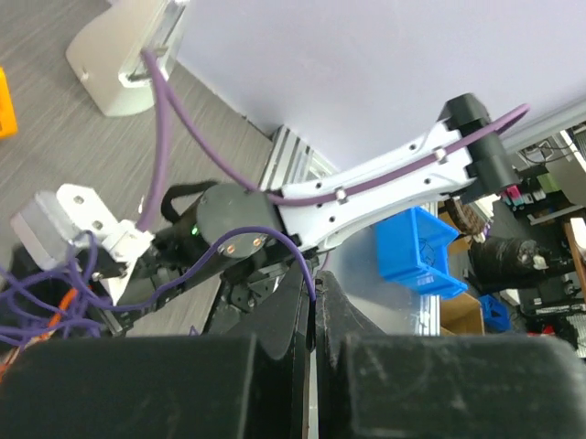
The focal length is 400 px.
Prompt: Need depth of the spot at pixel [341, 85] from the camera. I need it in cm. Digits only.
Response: 73.1

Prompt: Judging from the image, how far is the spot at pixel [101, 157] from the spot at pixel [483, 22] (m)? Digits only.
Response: 0.595

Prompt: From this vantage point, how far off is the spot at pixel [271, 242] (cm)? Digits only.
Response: 35.8

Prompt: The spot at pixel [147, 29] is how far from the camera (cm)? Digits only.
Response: 48.7

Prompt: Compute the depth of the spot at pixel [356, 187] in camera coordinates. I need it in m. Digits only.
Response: 0.358

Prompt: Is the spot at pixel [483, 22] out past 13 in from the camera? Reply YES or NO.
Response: YES

